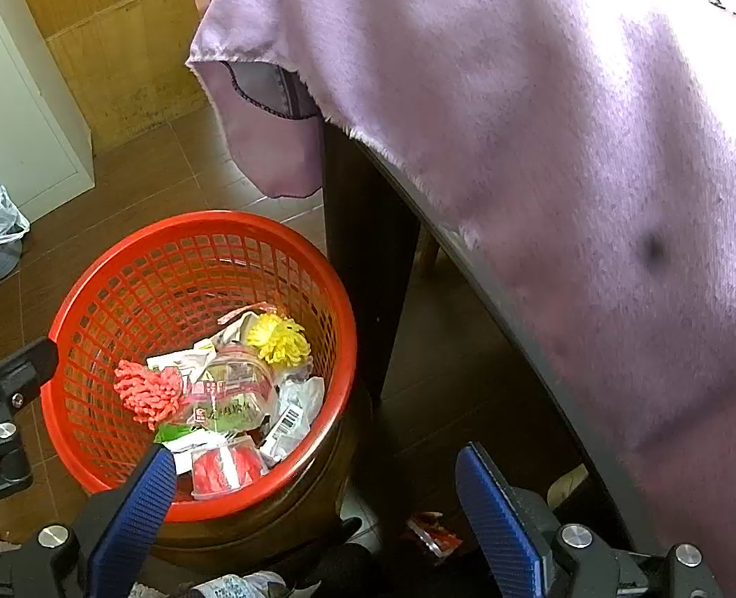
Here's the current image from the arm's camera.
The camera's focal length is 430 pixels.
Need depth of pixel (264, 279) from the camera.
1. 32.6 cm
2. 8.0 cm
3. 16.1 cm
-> 1
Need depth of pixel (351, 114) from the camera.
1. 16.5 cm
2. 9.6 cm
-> 1
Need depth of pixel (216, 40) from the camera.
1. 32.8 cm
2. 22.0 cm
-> 2
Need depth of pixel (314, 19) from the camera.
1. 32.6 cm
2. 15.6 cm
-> 2
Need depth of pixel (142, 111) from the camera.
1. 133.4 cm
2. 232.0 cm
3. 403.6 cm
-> 1
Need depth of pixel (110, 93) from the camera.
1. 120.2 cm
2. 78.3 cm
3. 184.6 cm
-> 1
